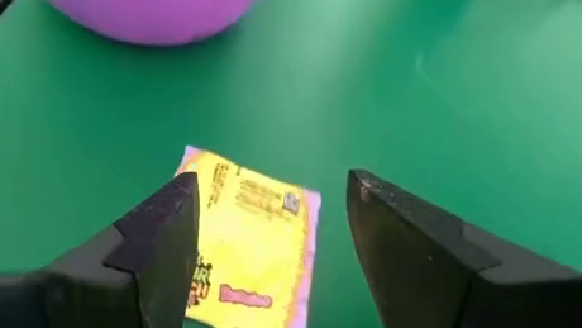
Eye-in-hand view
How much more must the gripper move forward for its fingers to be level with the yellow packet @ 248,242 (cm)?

Approximately 7.2 cm.

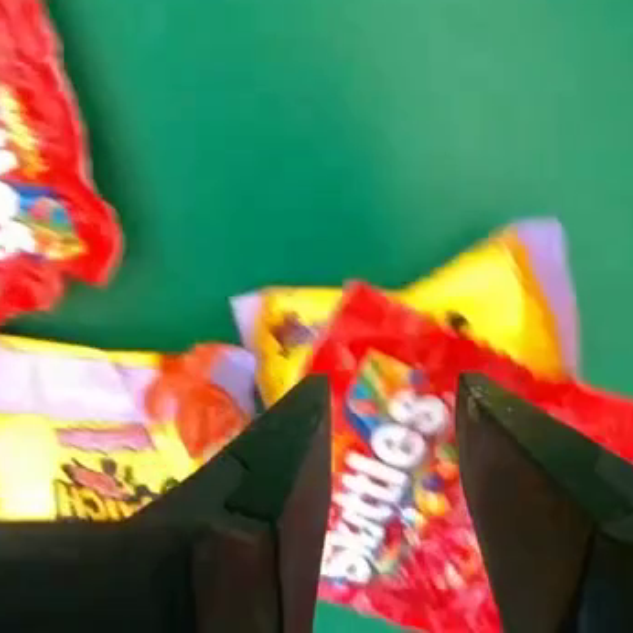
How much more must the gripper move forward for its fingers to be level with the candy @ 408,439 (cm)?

Approximately 0.9 cm.

